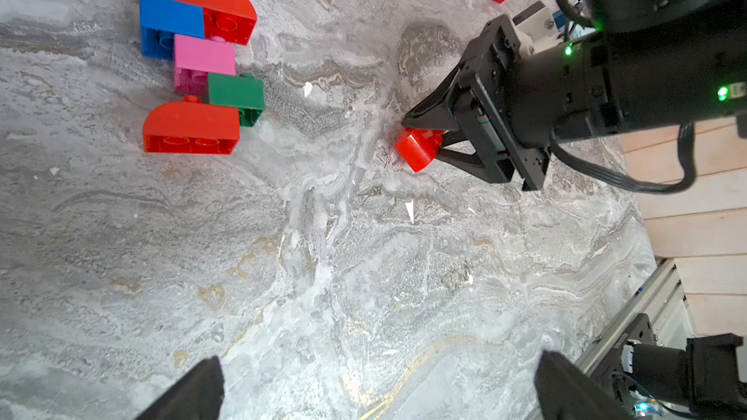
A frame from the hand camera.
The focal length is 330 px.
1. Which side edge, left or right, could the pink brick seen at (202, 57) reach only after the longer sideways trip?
right
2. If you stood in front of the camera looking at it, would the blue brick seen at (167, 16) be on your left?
no
